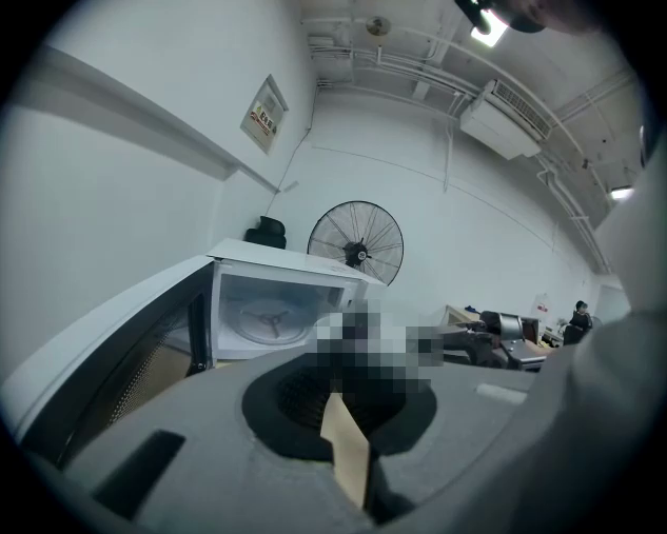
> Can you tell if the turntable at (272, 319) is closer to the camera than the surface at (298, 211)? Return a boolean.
true
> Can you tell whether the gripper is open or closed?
No, its fingertips are hidden by a pixelated patch, so it's not clear whether it is open or closed.
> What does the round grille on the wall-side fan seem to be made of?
Metal wire
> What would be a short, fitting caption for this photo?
Wrist-camera view beside an open microwave
